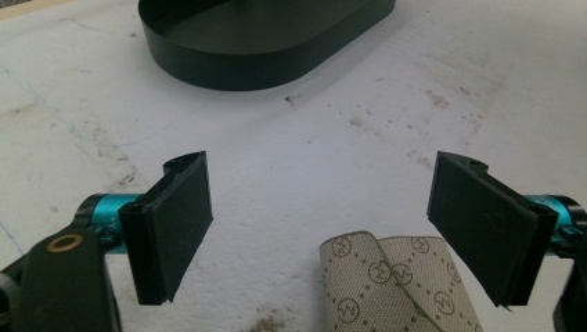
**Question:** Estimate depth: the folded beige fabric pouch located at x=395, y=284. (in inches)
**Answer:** 4.3

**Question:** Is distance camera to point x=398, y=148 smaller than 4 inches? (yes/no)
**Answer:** No.

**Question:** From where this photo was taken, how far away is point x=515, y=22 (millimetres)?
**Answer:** 355

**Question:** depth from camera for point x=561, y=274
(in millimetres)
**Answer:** 149

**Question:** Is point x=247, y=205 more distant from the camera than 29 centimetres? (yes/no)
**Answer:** No.

